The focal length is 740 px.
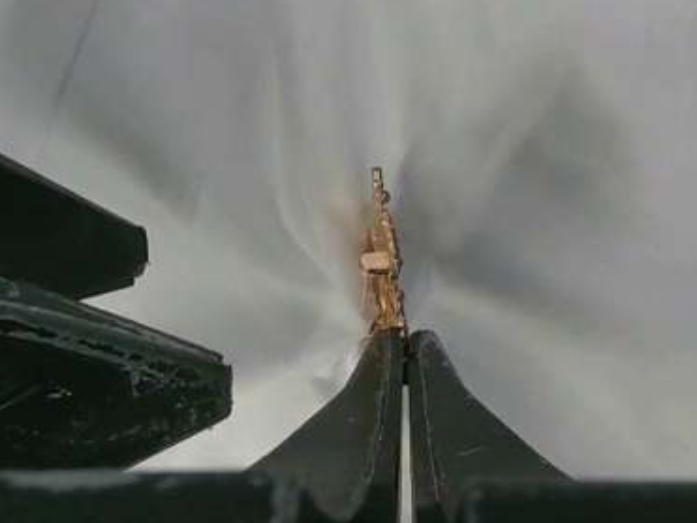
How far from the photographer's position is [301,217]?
16.8 cm

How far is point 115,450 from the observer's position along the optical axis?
11.6 cm

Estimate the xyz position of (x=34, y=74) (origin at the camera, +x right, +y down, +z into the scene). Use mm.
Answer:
(-76, -45, 184)

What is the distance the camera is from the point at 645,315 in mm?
151

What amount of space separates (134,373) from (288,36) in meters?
0.09

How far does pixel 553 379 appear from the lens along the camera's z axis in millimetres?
157

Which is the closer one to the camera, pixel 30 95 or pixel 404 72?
pixel 404 72

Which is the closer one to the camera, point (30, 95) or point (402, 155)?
point (402, 155)

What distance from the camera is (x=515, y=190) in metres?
0.16

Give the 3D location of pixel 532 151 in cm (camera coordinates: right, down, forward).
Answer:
(4.0, -2.4, 15.5)

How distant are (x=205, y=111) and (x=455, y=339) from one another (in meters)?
0.08

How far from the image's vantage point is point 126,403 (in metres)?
0.11

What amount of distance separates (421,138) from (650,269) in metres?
0.06

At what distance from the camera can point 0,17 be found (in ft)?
0.60

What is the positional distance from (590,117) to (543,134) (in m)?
0.01

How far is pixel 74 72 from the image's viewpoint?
7.16 inches

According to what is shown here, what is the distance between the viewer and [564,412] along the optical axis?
15.7 centimetres

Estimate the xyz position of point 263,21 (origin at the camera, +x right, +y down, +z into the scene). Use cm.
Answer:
(-1.9, -5.4, 16.7)

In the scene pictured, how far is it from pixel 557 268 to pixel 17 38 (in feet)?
0.46

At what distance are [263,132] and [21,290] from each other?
3.16 inches
